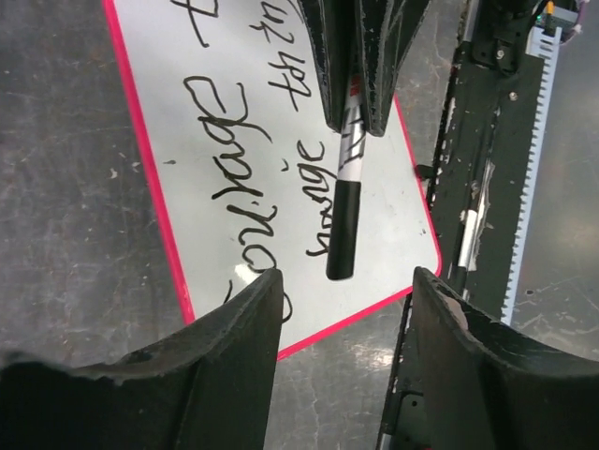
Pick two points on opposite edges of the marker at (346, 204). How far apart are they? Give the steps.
Actual span ≈ 8.0 cm
Endpoints: (339, 279), (359, 77)
Span in pixels = sqrt((359 - 339)^2 + (279 - 77)^2) = 203 px
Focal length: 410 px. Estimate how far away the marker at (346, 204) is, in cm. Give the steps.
Distance from the camera = focal length * actual span / span in pixels = 410 * 8.0 / 203 = 16.2 cm
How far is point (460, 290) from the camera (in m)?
0.486
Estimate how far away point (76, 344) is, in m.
0.423
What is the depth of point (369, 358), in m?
0.467
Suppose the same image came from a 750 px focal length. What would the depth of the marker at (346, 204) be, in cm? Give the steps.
Distance from the camera = focal length * actual span / span in pixels = 750 * 8.0 / 203 = 29.6 cm
